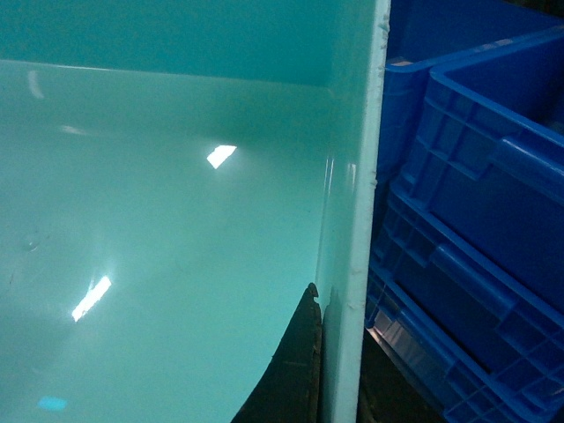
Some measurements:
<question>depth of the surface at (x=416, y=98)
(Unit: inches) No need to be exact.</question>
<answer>16 in.</answer>
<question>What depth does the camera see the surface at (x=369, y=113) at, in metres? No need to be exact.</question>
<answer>0.08 m.</answer>
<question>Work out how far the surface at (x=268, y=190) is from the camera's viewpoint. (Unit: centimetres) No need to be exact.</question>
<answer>18 cm.</answer>
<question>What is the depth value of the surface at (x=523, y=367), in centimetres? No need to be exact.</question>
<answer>41 cm.</answer>
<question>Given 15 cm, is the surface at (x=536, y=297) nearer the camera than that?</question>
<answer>No.</answer>
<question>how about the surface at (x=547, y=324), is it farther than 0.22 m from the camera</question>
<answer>Yes.</answer>
